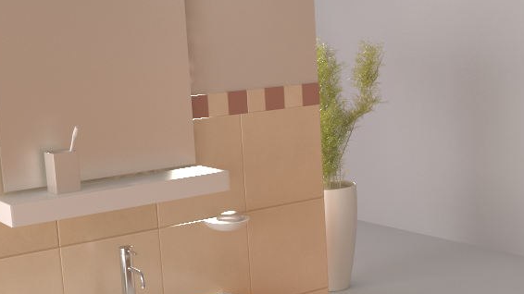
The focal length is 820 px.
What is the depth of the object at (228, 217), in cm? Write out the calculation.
Endpoints: (217, 216), (244, 216)
Real span ≈ 7.2 cm
Apparent span = 244 - 217 = 27 px
Depth = focal length · real span / apparent span = 820 · 7.2 / 27 = 218.7 cm
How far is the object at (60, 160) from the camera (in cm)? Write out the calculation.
Endpoints: (74, 127), (77, 191)
Real span ≈ 14.5 cm
Apparent span = √((77 - 74)² + (191 - 127)²) = 64 px
Depth = focal length · real span / apparent span = 820 · 14.5 / 64 = 185.8 cm
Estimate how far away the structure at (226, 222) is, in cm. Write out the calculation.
Endpoints: (204, 221), (249, 219)
Real span ≈ 11.7 cm
Apparent span = √((249 - 204)² + (221 - 219)²) = 45 px
Depth = focal length · real span / apparent span = 820 · 11.7 / 45 = 213.2 cm
